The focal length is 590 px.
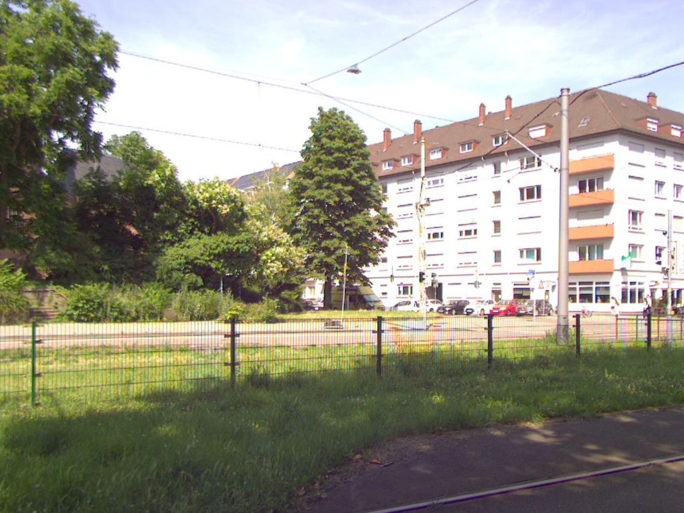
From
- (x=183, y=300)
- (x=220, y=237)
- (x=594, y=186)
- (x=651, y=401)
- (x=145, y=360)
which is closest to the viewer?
(x=651, y=401)

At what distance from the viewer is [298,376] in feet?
29.9

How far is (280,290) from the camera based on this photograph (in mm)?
54377

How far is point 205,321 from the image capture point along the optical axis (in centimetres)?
2886

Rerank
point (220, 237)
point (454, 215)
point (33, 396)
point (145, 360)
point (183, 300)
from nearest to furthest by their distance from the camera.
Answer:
point (33, 396) → point (145, 360) → point (183, 300) → point (220, 237) → point (454, 215)

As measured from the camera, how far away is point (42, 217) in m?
33.6

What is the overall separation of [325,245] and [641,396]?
4197cm

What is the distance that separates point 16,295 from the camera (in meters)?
26.5

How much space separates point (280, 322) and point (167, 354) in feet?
52.6

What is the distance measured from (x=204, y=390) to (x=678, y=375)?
7.62m

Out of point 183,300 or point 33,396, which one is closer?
point 33,396

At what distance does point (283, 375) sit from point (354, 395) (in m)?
1.39

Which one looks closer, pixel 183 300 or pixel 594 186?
pixel 183 300

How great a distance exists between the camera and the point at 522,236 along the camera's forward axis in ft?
187

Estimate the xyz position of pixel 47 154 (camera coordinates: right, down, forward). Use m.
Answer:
(-14.67, -4.85, 29.24)

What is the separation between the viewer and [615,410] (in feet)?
24.2

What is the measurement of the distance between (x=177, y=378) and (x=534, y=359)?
7.20 m

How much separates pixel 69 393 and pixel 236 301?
23690 mm

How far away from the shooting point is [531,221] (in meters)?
56.7

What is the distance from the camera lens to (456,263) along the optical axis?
62.4 meters

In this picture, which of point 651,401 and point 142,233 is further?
point 142,233

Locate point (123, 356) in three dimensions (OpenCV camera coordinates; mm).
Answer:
(-5033, 2213, 13289)

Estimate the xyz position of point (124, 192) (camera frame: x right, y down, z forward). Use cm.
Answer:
(-1394, -391, 3741)
